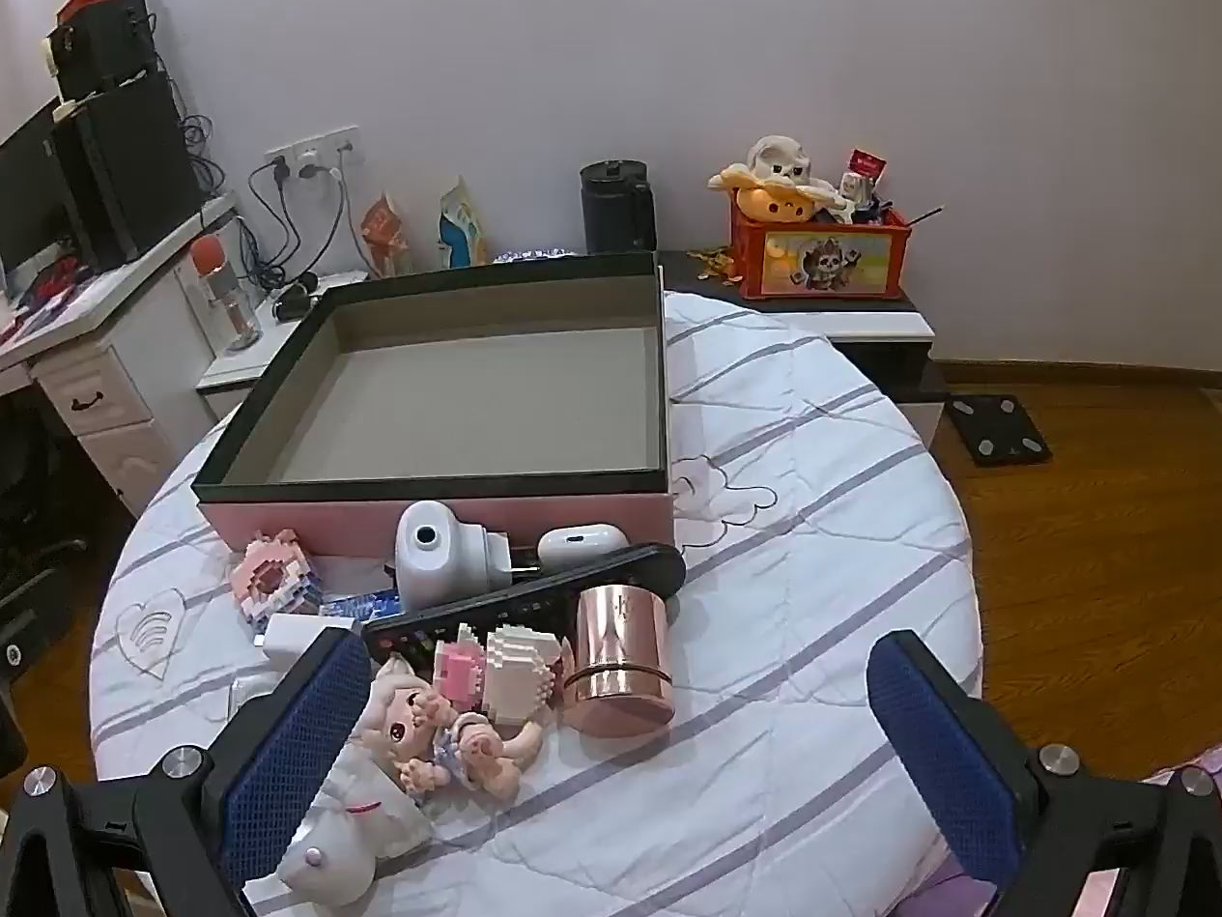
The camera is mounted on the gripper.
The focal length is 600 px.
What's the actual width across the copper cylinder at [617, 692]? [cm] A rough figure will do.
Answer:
4 centimeters wide.
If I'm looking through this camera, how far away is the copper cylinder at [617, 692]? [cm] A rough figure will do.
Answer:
It's 22 centimeters away.
